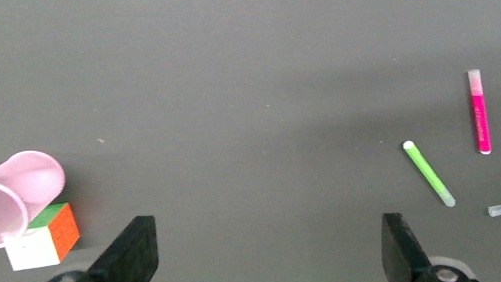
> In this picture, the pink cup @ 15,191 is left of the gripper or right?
left
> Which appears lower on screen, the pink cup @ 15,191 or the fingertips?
the fingertips
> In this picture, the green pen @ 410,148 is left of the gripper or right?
right
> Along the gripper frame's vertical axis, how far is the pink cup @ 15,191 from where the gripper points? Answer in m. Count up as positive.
-0.082
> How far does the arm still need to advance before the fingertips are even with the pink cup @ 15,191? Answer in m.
0.291
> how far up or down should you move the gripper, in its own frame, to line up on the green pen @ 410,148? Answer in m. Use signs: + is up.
-0.054
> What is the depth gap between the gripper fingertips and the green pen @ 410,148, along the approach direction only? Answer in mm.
401
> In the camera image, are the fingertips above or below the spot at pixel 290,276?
above
